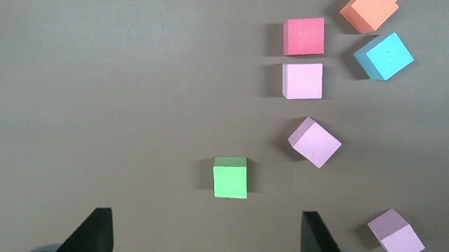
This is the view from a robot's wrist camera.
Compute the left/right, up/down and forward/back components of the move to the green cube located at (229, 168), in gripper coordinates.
Right by 13 millimeters / down by 85 millimeters / forward by 405 millimeters.
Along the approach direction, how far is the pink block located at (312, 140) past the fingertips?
399 millimeters.
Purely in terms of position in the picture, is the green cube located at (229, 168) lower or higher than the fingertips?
Higher.
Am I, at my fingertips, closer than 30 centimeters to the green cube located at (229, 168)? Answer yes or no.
No.
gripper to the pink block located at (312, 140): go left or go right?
Right.
